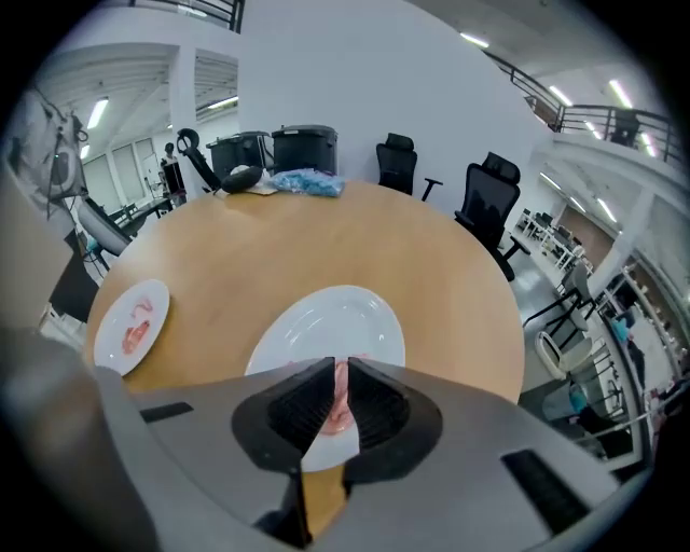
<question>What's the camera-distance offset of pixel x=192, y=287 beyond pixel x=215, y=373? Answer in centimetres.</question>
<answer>6.5 cm.</answer>
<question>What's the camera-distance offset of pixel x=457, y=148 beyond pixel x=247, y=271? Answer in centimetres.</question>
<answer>118.1 cm.</answer>
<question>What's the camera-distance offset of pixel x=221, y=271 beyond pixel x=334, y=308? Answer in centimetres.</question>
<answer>3.7 cm.</answer>
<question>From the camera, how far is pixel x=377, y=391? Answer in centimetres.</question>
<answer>7.4 cm.</answer>
